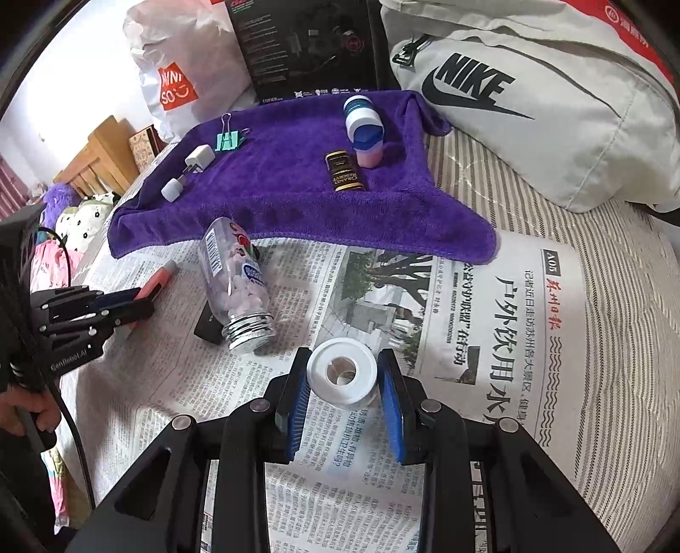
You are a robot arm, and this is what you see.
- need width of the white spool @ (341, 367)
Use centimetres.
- about 2.8 cm
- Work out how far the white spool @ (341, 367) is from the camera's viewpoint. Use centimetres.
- about 10.7 cm
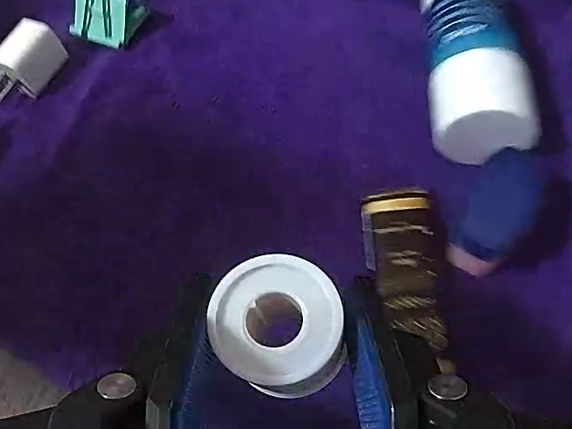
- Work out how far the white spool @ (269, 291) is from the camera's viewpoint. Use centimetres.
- about 10.5 cm
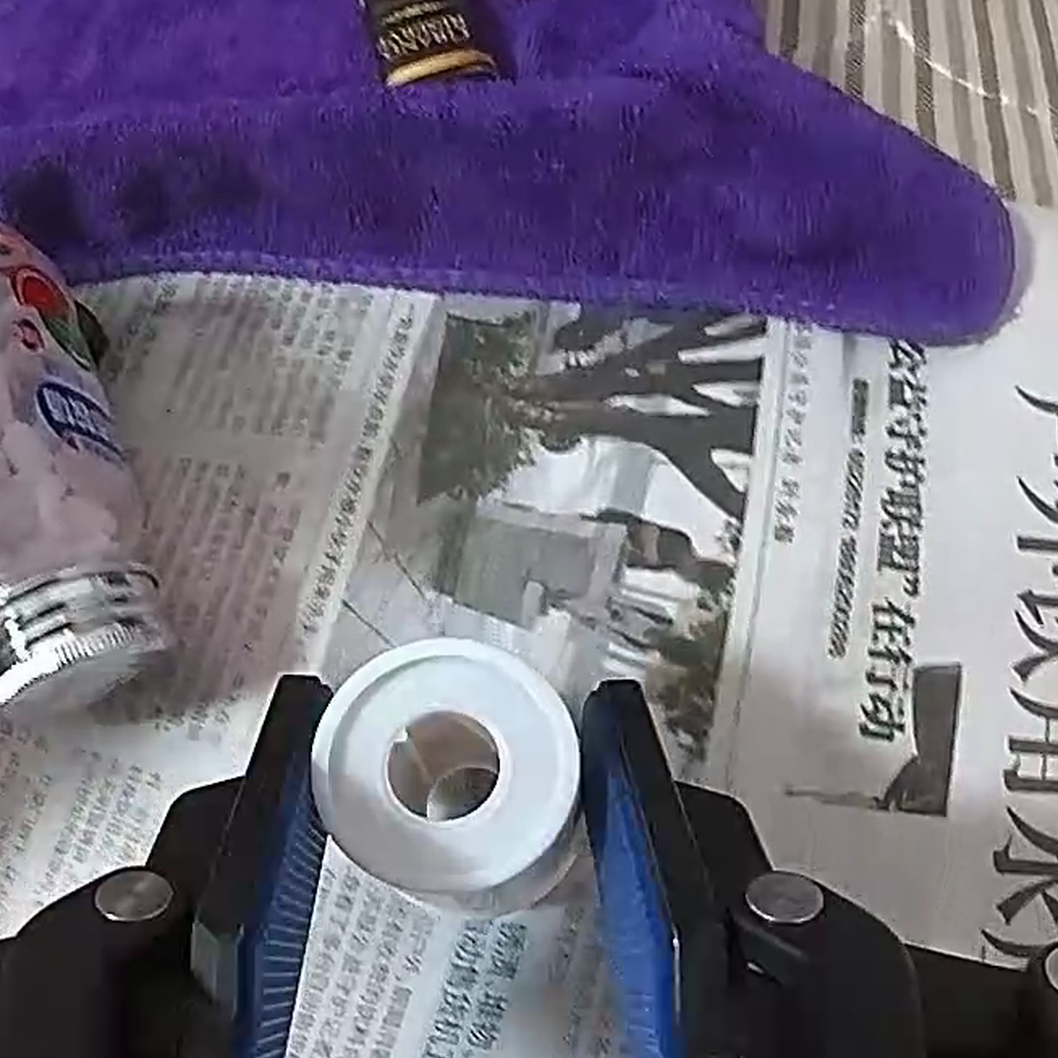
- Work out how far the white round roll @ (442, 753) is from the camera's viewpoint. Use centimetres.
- about 10.7 cm
